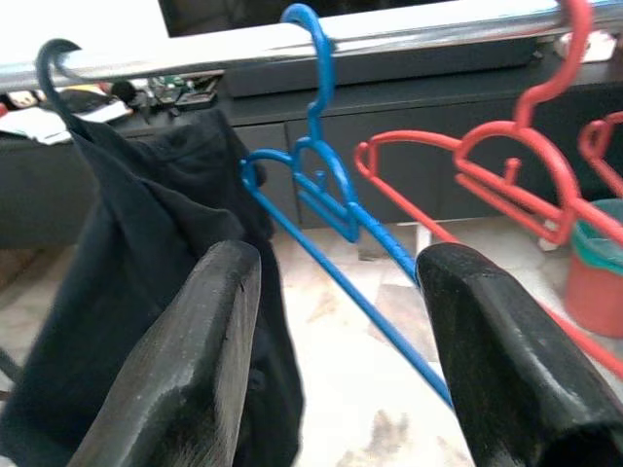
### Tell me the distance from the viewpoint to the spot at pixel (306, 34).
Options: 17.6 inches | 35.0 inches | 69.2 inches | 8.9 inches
8.9 inches

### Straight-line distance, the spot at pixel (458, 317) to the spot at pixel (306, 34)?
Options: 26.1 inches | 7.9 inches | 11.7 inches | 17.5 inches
7.9 inches

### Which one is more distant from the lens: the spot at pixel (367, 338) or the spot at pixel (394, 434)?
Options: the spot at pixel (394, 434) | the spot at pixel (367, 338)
the spot at pixel (367, 338)

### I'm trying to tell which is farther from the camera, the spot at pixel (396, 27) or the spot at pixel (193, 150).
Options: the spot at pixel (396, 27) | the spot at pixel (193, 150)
the spot at pixel (193, 150)

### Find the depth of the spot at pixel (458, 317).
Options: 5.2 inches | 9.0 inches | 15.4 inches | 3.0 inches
3.0 inches

